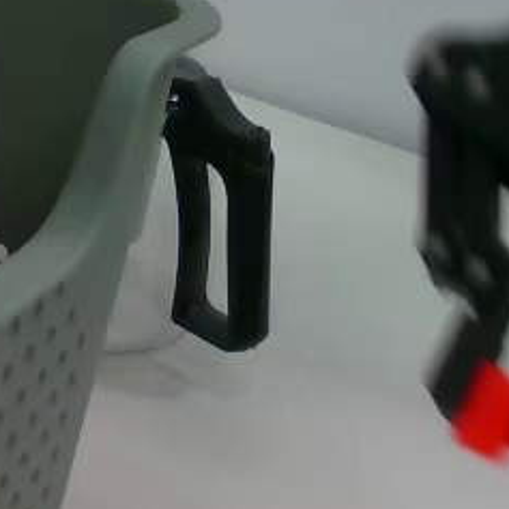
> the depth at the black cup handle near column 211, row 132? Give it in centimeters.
50.0 centimeters
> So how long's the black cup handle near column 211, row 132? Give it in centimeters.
10.8 centimeters
